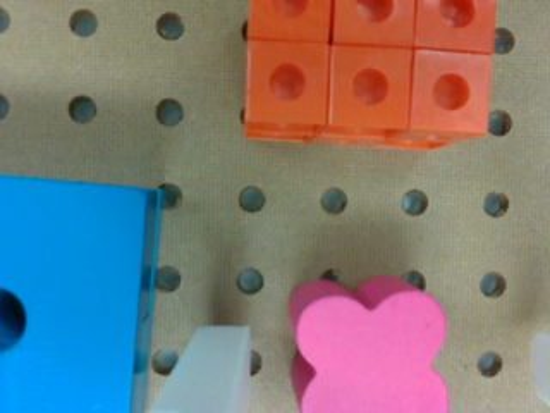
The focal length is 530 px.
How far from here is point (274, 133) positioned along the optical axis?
0.456 ft

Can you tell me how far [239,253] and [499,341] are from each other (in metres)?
0.08

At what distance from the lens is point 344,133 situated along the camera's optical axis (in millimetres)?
133

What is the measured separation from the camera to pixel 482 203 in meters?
0.16

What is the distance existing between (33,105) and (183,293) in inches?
2.73

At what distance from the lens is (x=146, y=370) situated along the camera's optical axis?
0.501 ft

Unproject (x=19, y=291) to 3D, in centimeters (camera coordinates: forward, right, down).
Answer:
(12.6, -6.1, 2.0)

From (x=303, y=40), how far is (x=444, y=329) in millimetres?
80

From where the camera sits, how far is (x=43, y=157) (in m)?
0.15

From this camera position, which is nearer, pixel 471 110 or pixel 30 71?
pixel 471 110

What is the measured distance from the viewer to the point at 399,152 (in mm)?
160

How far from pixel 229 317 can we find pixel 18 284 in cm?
5.9

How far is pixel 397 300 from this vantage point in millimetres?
135

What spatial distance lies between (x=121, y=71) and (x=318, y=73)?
0.07 metres

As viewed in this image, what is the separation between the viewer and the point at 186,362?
12.2 centimetres

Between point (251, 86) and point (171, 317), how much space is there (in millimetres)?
76

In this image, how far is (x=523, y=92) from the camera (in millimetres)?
162

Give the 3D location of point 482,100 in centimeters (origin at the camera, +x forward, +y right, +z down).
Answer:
(12.2, 4.7, -2.4)

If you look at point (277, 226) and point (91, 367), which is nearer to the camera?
point (91, 367)

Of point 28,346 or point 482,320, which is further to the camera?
point 482,320

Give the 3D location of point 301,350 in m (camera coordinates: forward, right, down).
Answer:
(0.133, 0.006, 0.036)
